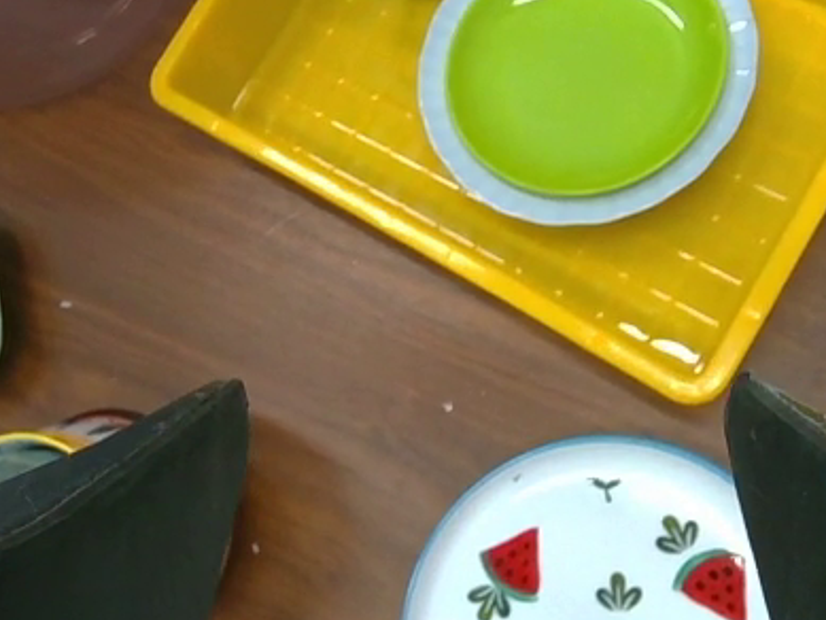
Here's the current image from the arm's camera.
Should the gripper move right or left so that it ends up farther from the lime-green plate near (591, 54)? Left.
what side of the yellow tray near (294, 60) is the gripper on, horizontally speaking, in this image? Right.
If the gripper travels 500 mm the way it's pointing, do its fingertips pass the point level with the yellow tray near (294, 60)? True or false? True.
